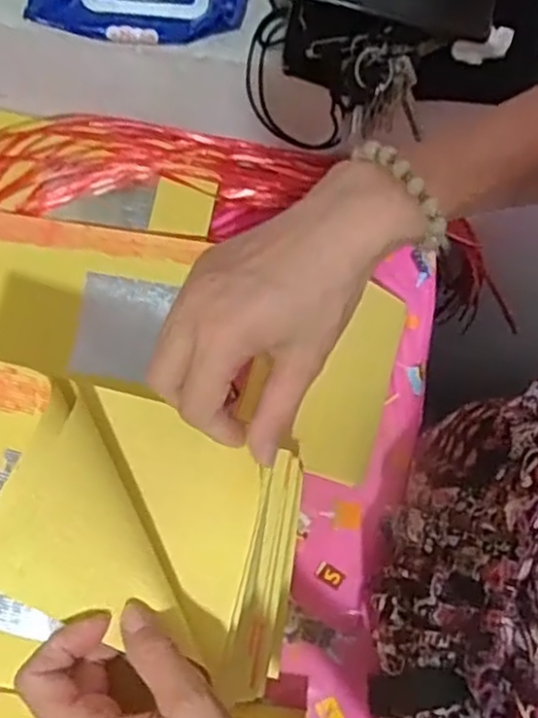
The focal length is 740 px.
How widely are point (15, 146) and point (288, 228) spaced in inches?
17.41

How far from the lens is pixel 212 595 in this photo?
1.254 ft

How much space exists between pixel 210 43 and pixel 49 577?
438 millimetres

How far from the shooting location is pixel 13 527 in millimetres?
342

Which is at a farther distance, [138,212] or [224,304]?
[138,212]

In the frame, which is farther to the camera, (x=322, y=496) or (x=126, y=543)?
(x=322, y=496)

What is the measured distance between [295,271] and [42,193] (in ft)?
1.398

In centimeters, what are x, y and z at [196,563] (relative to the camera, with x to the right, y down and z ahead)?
(-3.9, 10.9, 38.8)

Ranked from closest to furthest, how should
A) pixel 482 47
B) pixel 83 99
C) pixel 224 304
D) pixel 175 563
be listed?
pixel 224 304, pixel 175 563, pixel 482 47, pixel 83 99

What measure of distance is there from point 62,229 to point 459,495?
419 mm

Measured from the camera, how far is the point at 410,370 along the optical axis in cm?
66.1

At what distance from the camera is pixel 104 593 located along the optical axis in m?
0.350

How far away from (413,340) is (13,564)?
43.4 cm

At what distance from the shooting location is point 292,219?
1.146 feet

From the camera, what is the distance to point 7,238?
2.204ft

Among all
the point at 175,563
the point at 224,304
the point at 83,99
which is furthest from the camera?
the point at 83,99

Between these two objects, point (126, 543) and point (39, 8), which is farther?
point (39, 8)

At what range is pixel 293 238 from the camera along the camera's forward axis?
1.132ft

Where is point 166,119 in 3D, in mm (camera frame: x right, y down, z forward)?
(-94, -218, 699)

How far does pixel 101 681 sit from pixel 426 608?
0.196 m

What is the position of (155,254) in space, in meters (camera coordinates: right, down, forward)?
(-0.101, -0.092, 0.668)

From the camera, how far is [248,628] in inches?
17.53

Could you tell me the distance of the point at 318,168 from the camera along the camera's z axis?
2.239 feet
